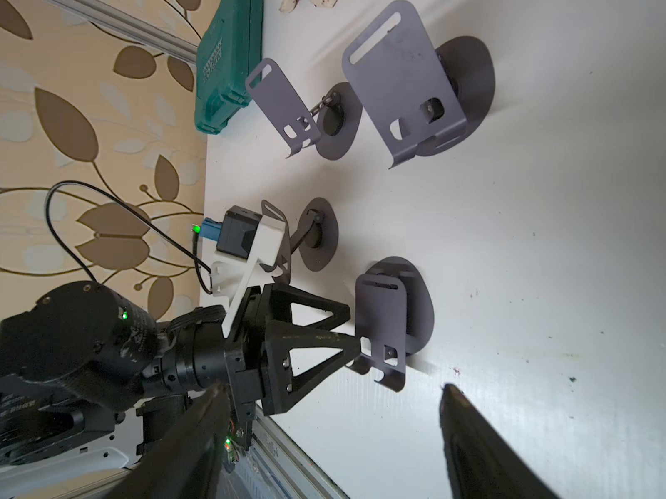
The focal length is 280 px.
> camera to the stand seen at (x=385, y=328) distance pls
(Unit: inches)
Looks like 9.7 inches.
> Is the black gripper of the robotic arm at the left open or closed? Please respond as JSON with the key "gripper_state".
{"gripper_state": "open"}
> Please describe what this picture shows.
The picture shows a black robotic arm reaching over a white surface on which several grey metal holders stand, with a teal case and a leaf-patterned wall nearby.
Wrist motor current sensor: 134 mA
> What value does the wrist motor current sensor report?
It reports 134 mA.
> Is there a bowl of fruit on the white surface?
No, there is no bowl of fruit on the white surface.
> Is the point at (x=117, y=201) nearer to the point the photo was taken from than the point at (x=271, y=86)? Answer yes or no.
no
